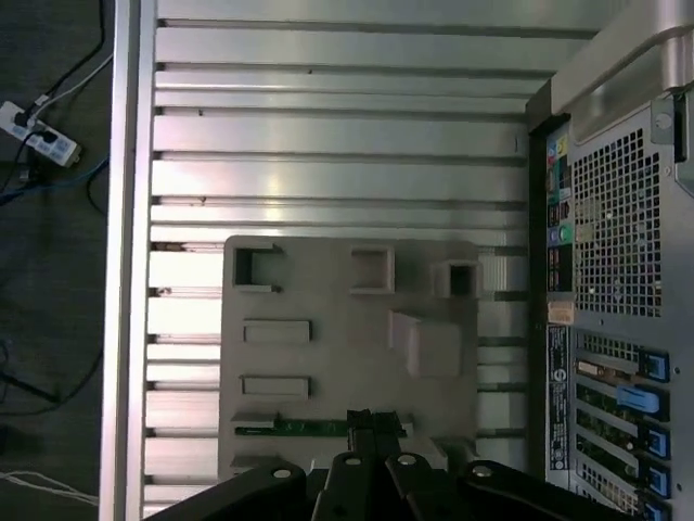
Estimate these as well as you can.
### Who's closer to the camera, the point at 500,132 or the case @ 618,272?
The case @ 618,272

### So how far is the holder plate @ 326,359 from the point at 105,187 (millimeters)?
About 1093 mm

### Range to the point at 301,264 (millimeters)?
About 364 mm

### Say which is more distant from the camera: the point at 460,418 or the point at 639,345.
The point at 460,418

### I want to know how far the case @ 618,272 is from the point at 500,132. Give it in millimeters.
About 169 mm

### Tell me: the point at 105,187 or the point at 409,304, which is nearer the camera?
The point at 409,304

